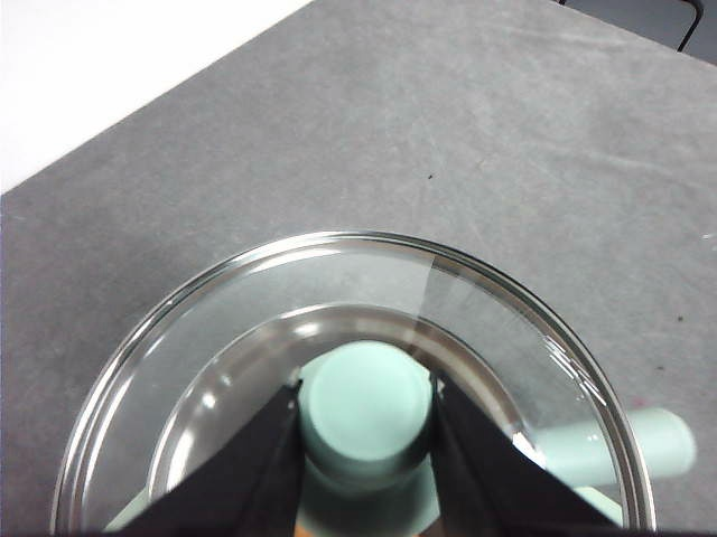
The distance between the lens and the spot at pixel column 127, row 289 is 40.3 centimetres.
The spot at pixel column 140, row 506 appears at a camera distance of 14.4 centimetres.
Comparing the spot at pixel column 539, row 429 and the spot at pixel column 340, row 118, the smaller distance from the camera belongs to the spot at pixel column 539, row 429.
